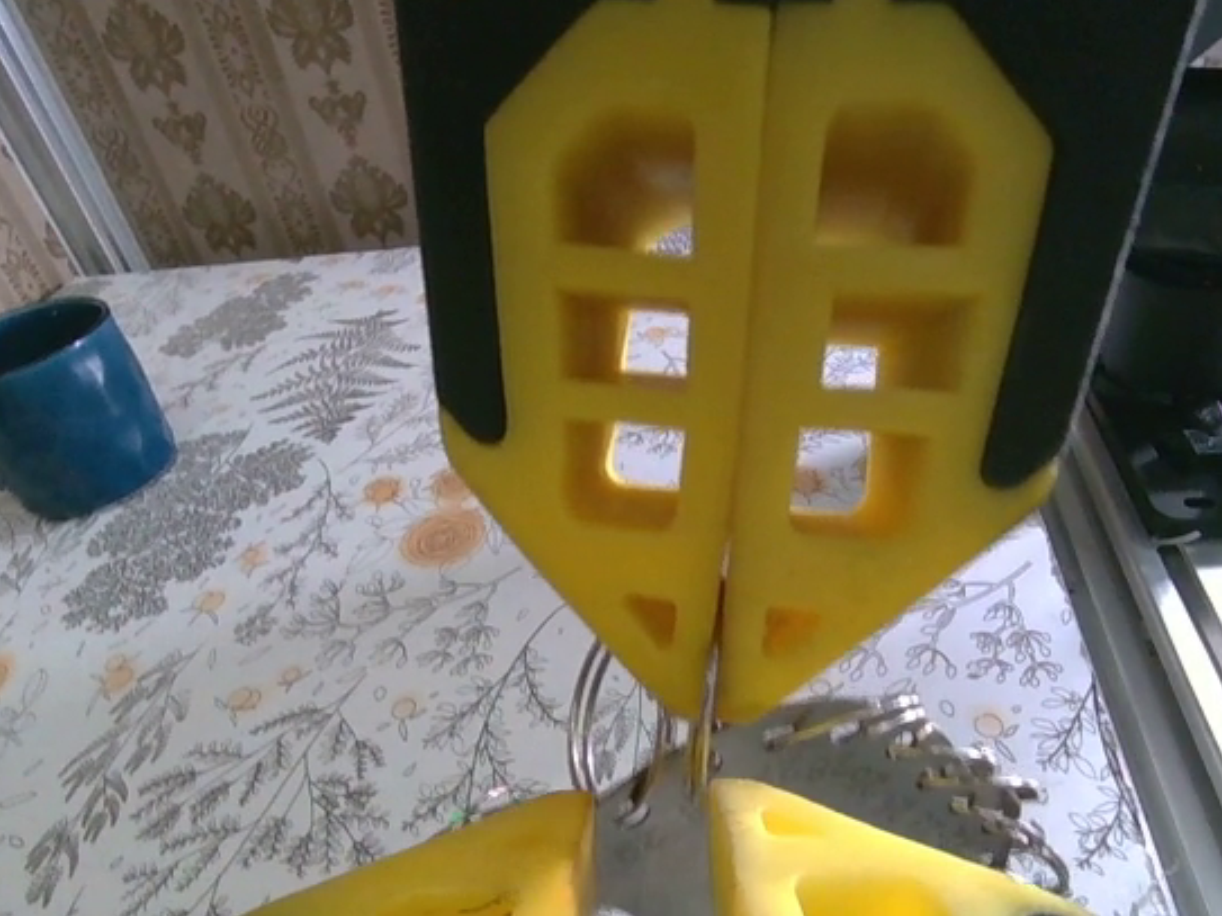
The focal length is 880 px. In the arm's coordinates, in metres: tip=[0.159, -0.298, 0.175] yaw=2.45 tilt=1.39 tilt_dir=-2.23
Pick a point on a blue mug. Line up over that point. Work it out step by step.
Blue mug: at (39, 383)
Going straight down, the gripper lands at: (652, 828)
Gap right in the picture ≈ -0.295 m
Gap up in the picture ≈ 0.301 m
Picture right, in the arm's axes = (cos(yaw), sin(yaw)) = (cos(2.45), sin(2.45)) = (-0.770, 0.638)
Picture up, in the arm's axes = (-sin(yaw), cos(yaw)) = (-0.638, -0.770)
Move = gap right * picture right + gap up * picture up = -0.295 * (-0.770, 0.638) + 0.301 * (-0.638, -0.770) = (0.035, -0.420) m
Target = tip + move = (0.159, -0.298) + (0.035, -0.420) = (0.194, -0.718) m
Distance to move = sqrt(0.035^2 + (-0.420)^2) = 0.421 m
Already lined up (within 0.02 m)? 0.421 >= 0.02, so no
